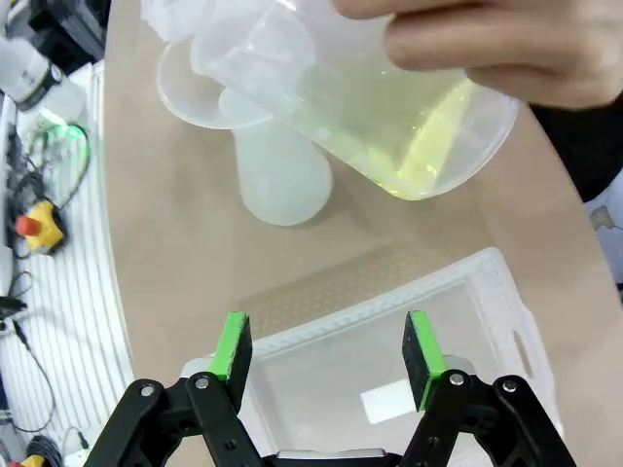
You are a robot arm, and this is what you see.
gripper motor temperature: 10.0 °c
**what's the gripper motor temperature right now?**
the gripper motor is at 10.0 °c.

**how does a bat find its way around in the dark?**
most bats use echolocation, making sounds and listening for the echoes.

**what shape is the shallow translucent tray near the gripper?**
it's rectangular with rounded corners.

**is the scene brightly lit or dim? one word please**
bright

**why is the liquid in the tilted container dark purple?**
it's not purple, it's pale yellow

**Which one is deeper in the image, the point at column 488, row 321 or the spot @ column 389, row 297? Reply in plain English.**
The point at column 488, row 321, it's more distant.

